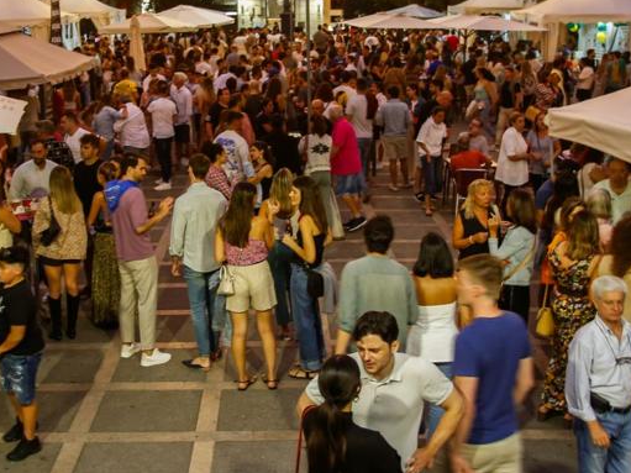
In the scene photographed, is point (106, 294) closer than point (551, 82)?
Yes

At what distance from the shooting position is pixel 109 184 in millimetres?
7480

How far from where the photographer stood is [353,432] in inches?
137

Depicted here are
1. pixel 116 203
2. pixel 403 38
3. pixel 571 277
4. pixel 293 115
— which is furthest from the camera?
pixel 403 38

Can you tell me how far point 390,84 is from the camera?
1499 centimetres

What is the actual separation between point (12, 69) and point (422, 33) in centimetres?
3929

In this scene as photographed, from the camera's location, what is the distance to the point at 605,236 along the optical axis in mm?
7468

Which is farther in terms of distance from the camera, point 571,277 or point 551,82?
point 551,82

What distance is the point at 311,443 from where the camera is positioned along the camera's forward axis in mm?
3470

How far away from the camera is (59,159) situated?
388 inches

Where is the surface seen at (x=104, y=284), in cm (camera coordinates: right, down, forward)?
(-197, 45, 816)

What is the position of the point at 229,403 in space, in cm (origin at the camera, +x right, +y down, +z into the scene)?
(-68, 128, 696)

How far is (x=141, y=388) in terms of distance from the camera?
7198mm

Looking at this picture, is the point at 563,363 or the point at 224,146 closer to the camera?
the point at 563,363

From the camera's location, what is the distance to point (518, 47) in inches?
1447

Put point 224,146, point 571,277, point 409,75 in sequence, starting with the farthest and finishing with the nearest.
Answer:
point 409,75, point 224,146, point 571,277

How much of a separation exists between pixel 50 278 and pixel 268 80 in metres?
8.94

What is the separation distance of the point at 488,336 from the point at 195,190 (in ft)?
11.6

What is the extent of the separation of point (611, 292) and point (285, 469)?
7.80 feet

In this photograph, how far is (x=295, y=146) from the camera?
10891mm

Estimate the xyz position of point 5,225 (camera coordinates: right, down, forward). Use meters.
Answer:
(-2.61, -0.09, 7.28)

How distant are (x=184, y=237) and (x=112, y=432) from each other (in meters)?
1.68

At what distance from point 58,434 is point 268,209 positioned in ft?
7.60
